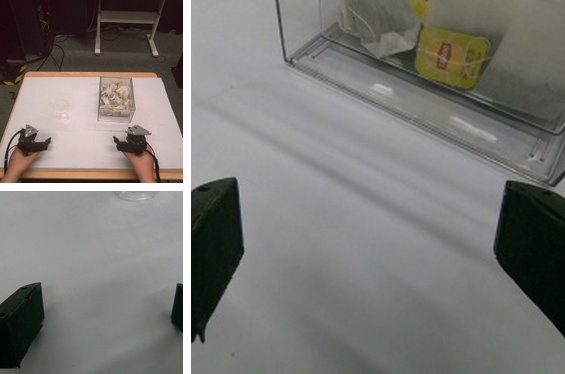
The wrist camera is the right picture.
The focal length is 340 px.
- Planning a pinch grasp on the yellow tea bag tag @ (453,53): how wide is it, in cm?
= 3.2
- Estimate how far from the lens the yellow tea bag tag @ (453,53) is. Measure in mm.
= 162
